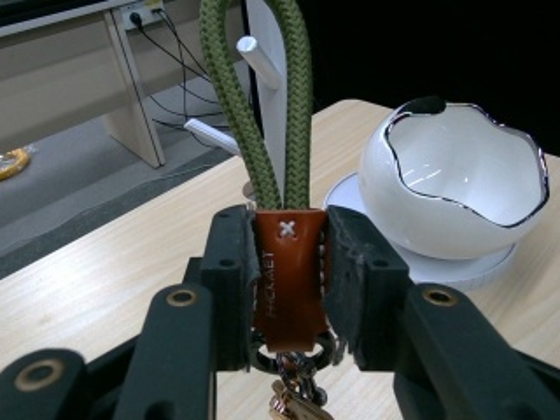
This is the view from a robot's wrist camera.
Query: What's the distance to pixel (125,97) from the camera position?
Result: 1.635 meters.
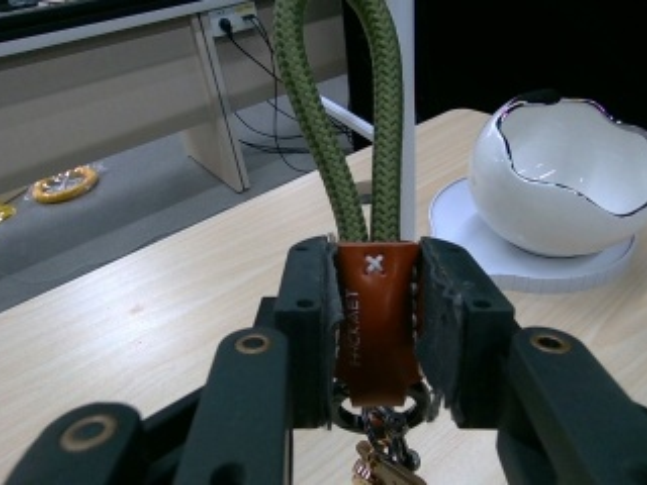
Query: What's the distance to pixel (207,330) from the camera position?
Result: 0.340 meters.
